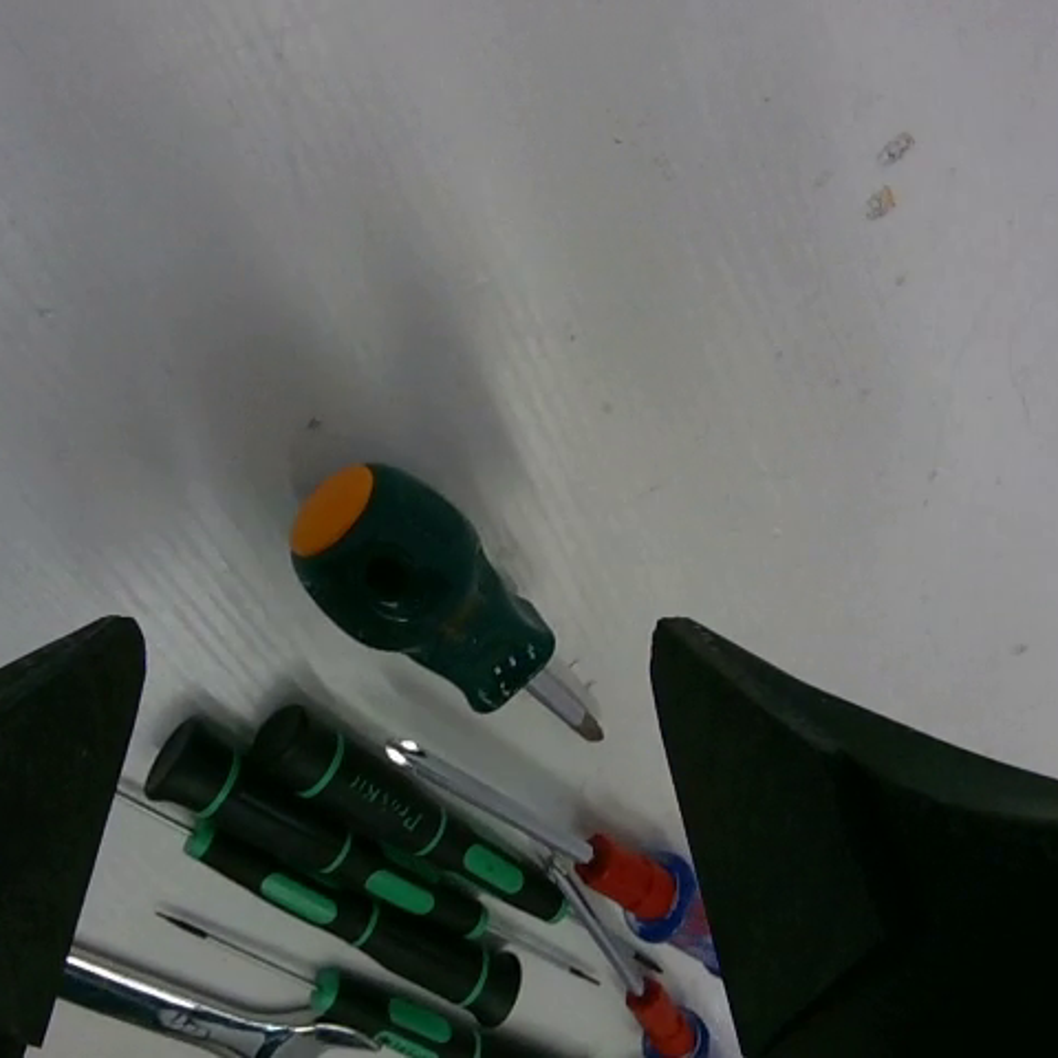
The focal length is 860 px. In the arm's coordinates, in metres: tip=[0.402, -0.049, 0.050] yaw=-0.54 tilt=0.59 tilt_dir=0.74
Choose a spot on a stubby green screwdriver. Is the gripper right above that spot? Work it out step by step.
Stubby green screwdriver: at (417, 583)
Spot straight below the gripper: (380, 603)
Offset right in the picture ≈ 0.007 m
Offset up in the picture ≈ 0.003 m
Picture right, in the arm's axes = (cos(yaw), sin(yaw)) = (cos(-0.54), sin(-0.54)) = (0.858, -0.514)
Picture up, in the arm's axes = (-sin(yaw), cos(yaw)) = (0.514, 0.858)
Move = offset right × picture right + offset up × picture up = 0.007 × (0.858, -0.514) + 0.003 × (0.514, 0.858) = (0.008, -0.001) m
Goal = tip + move = (0.402, -0.049) + (0.008, -0.001) = (0.410, -0.050) m
Distance to move = √(0.008² + (-0.001)²) = 0.008 m
Lined up (within 0.02 m)? 0.008 < 0.02, so yes
